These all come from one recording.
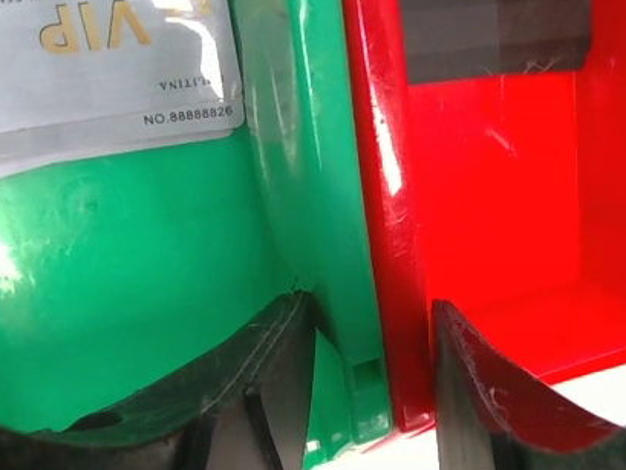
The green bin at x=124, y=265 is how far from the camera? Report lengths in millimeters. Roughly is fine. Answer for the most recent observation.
Around 190 millimetres.
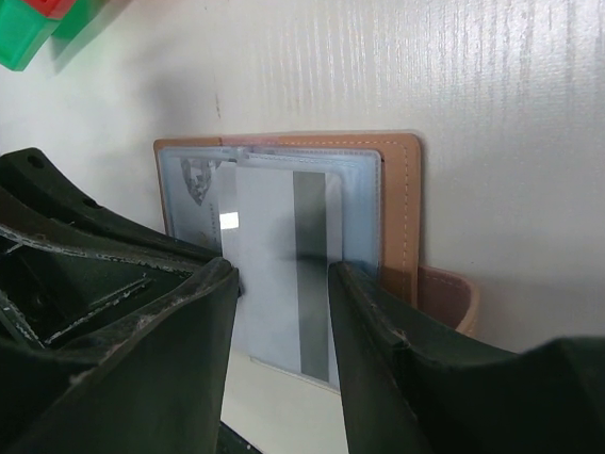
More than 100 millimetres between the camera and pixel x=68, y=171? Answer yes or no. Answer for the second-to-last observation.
Yes.
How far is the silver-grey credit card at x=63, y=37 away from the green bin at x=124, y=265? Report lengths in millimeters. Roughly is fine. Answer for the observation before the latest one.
Around 66 millimetres.
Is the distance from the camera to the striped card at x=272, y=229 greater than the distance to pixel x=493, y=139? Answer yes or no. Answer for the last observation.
Yes.
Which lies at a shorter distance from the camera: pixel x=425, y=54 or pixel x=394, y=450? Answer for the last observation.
Pixel x=394, y=450.
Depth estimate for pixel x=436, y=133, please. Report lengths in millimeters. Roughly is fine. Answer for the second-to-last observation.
Around 199 millimetres.
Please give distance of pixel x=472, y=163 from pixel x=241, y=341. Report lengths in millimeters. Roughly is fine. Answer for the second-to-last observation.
Around 126 millimetres.
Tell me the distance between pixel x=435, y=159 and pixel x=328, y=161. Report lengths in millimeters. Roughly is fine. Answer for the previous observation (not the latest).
Around 90 millimetres.
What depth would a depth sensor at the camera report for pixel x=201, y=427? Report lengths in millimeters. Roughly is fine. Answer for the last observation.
Around 97 millimetres.
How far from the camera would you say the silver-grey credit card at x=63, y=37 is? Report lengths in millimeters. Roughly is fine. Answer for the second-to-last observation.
Around 165 millimetres.
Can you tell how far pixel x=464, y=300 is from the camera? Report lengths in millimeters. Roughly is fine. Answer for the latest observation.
Around 122 millimetres.
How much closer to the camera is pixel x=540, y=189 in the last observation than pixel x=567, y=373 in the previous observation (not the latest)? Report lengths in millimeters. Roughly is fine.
76 millimetres.
